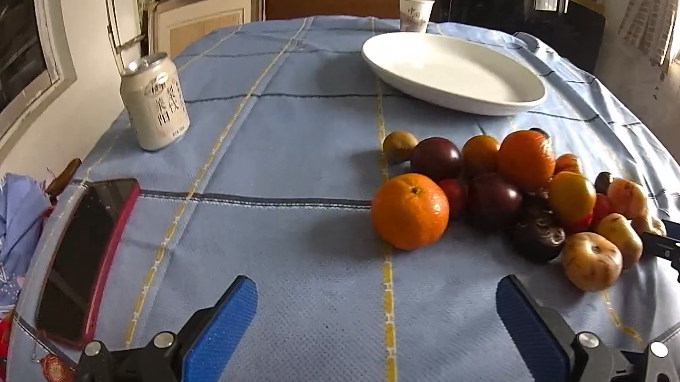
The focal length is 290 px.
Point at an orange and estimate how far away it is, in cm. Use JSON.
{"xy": [409, 210], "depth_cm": 16.3}
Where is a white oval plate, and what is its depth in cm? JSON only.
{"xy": [452, 72], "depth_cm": 39.5}
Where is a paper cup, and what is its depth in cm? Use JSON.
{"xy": [416, 12], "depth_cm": 49.8}
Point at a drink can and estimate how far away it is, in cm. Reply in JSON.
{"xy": [154, 101], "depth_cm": 20.7}
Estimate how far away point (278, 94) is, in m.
0.322
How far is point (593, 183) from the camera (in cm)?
25.5
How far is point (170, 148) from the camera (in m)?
0.244
